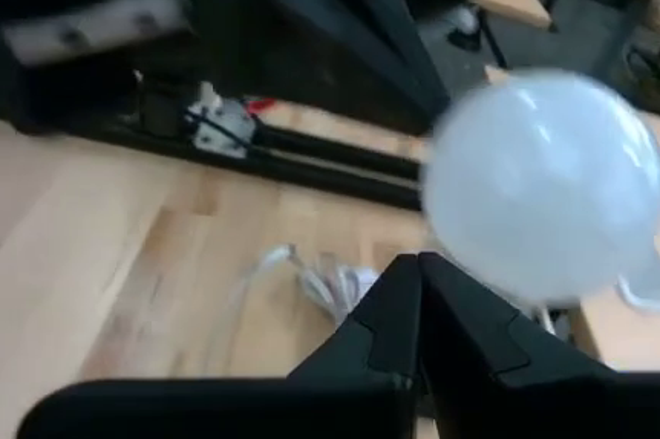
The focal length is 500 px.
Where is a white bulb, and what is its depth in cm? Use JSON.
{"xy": [545, 175], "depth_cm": 10.5}
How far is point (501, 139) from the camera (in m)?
0.11
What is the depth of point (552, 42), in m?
3.71
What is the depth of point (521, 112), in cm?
11.0
